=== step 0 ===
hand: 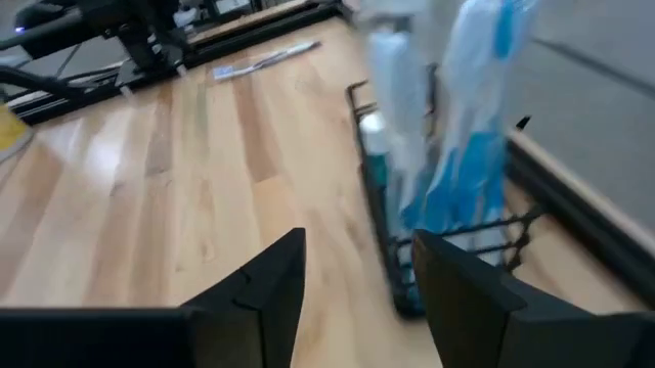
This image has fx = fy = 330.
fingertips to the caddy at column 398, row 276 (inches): right 1.5 / down 3.4 / forward 4.0
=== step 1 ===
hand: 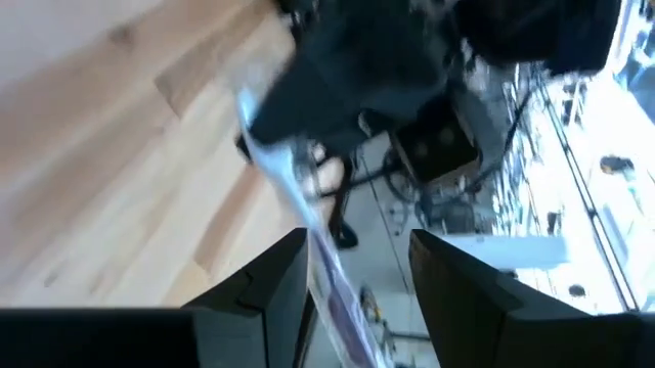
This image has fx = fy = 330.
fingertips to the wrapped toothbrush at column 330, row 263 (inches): left 0.4 / down 0.4 / forward 0.1
